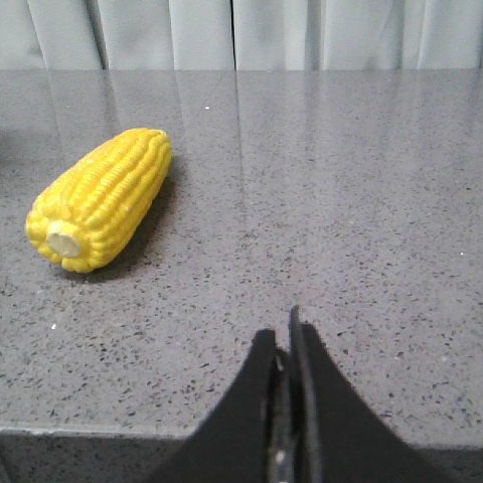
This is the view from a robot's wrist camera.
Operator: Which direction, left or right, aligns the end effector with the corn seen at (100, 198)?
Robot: Left!
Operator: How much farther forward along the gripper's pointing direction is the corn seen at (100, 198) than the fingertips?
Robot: 153 millimeters forward.
